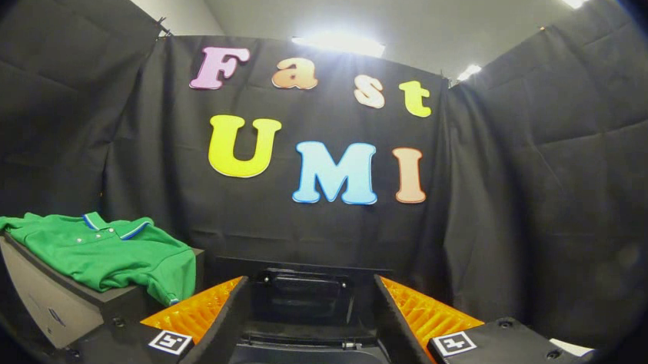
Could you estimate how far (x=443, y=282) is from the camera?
0.987m

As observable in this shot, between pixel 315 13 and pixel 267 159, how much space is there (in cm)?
227.8

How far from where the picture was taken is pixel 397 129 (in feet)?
3.953

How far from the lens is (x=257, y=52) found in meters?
1.203

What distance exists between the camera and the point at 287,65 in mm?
1213

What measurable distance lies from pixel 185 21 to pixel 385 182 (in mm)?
2291

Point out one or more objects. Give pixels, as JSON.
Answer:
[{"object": "box", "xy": [51, 298]}]

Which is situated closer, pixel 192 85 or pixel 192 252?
pixel 192 252

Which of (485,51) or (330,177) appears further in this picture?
(485,51)

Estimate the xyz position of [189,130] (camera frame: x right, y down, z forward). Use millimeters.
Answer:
(-612, -268, 1013)

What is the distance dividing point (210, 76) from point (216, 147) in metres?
0.458

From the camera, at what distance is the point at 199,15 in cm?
176.2

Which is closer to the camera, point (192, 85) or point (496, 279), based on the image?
point (496, 279)

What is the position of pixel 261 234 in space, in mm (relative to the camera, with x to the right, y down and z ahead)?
(-256, 249, 997)

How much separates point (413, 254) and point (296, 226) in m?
0.574

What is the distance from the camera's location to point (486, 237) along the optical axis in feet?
2.820

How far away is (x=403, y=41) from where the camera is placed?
7.992 feet

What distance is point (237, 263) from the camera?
449 millimetres
